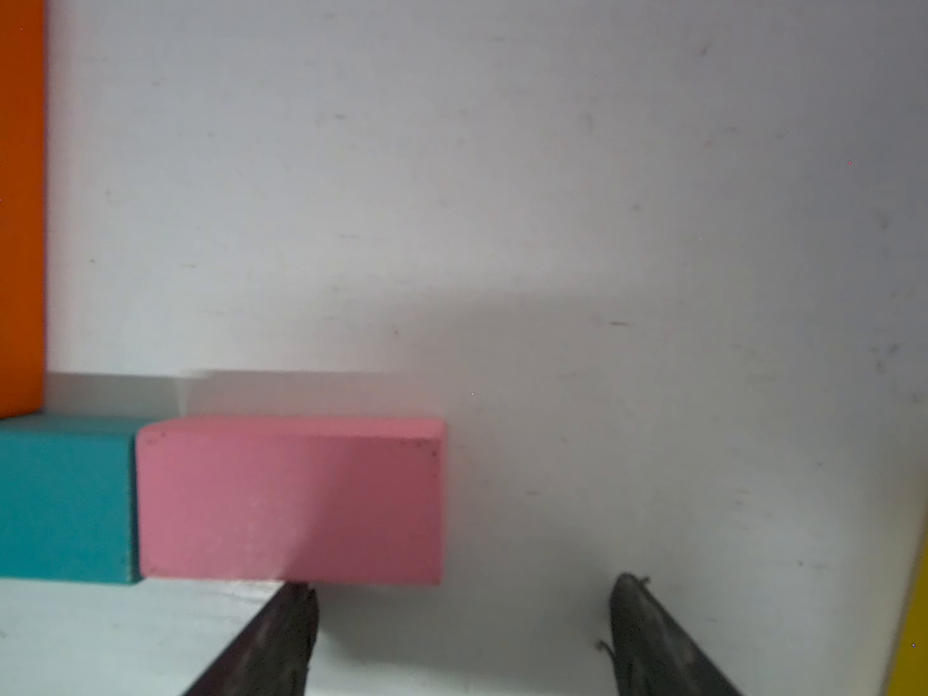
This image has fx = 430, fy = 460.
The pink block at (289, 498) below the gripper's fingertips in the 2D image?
no
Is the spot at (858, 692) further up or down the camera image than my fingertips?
down
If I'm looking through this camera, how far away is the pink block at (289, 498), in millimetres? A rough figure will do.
82
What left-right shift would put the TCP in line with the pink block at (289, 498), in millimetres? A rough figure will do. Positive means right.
-35
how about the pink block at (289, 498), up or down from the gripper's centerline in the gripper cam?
up
